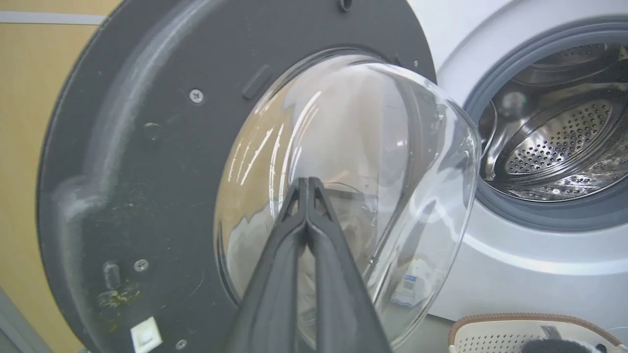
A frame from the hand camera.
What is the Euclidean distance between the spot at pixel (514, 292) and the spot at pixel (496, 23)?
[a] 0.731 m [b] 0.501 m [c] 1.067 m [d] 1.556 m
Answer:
b
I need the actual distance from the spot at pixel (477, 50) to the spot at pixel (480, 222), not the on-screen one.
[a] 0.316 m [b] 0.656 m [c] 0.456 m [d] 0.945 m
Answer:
a
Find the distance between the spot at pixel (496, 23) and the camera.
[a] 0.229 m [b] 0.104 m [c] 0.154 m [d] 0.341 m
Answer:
d
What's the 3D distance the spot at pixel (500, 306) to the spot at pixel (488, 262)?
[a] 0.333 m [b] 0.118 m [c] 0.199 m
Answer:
b
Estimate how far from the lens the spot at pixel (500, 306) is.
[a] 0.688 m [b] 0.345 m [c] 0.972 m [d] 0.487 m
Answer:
d
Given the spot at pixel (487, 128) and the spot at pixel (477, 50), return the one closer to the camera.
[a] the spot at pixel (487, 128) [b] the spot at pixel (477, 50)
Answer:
b
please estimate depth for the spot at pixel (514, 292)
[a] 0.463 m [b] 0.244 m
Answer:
a
